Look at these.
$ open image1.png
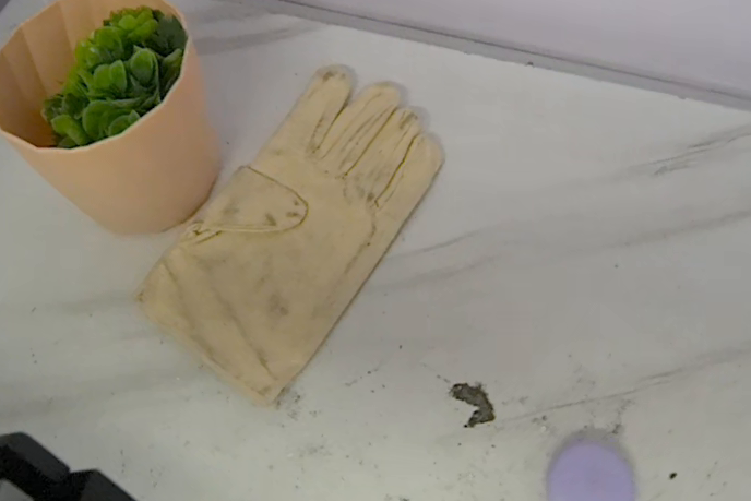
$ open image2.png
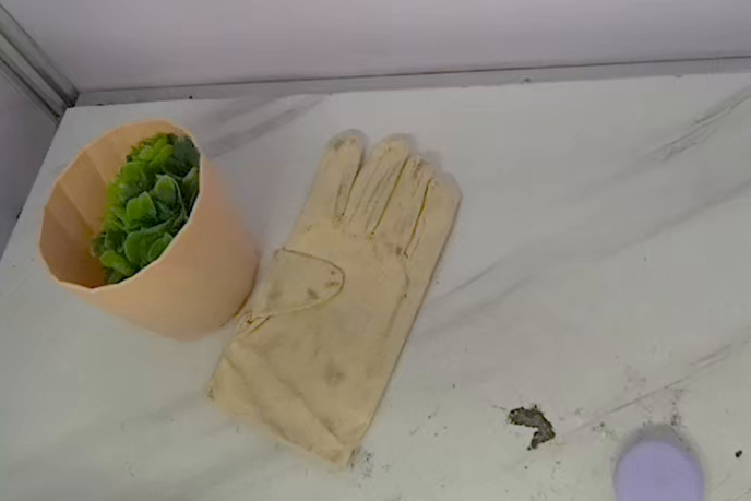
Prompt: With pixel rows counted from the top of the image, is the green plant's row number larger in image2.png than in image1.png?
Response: yes

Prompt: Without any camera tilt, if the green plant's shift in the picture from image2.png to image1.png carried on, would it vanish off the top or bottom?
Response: top

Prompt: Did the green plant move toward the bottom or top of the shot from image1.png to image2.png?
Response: bottom

